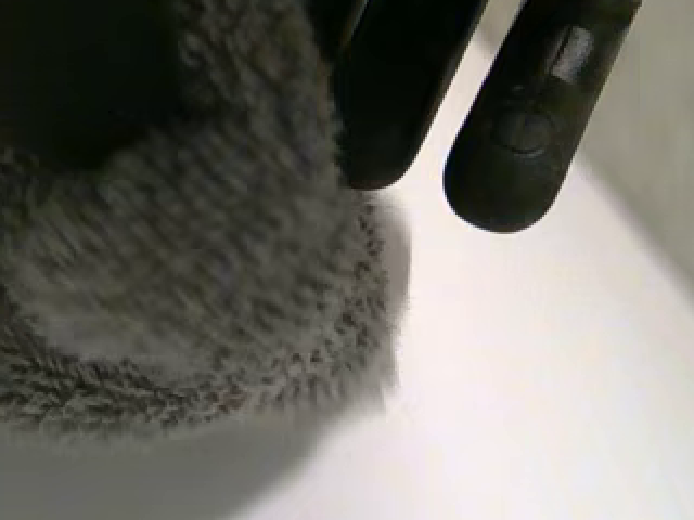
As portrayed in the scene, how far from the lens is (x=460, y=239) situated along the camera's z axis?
1.254 ft

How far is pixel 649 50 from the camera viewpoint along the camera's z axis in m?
0.628

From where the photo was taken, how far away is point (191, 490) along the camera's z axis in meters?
0.189

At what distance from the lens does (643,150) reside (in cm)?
64.2

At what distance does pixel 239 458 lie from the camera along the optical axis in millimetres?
205

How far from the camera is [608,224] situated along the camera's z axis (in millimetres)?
607
